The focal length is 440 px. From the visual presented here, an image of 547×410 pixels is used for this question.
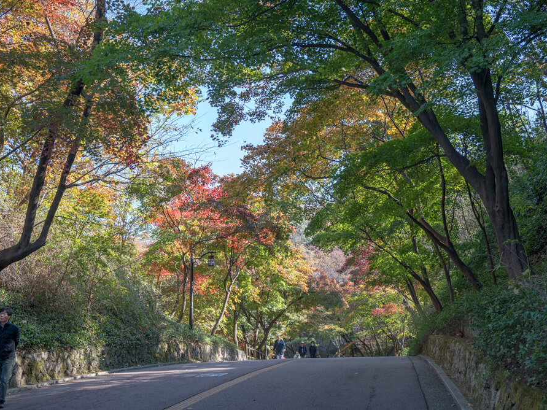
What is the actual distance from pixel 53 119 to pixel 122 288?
8.04 meters

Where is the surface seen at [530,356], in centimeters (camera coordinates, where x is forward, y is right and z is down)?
(465, 270, 159)

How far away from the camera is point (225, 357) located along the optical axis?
84.2ft

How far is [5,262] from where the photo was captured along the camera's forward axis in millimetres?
9913

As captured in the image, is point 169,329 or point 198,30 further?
point 169,329

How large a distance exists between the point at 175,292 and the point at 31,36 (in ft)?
68.0

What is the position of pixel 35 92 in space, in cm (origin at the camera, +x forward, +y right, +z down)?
(1182, -644, -303)

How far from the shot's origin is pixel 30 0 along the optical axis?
1100cm

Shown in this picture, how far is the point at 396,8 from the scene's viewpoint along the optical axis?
34.6 ft

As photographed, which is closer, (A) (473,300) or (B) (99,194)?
(A) (473,300)

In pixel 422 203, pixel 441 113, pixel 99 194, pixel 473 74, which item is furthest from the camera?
pixel 99 194

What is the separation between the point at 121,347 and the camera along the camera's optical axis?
1511cm

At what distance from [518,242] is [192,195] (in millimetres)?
15477

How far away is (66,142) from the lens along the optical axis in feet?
35.3

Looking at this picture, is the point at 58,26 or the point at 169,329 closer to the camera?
the point at 58,26

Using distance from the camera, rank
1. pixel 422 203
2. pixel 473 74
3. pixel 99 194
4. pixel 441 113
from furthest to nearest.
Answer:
pixel 99 194 → pixel 422 203 → pixel 441 113 → pixel 473 74

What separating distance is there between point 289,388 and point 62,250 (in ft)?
29.0

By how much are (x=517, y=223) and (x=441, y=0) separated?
7.27m

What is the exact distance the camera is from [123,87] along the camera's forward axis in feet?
32.6

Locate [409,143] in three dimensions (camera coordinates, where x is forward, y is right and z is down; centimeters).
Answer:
(1047, 322, -145)

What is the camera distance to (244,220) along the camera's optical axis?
21.3m

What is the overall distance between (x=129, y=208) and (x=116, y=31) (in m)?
10.1

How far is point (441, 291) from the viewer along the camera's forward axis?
19099mm
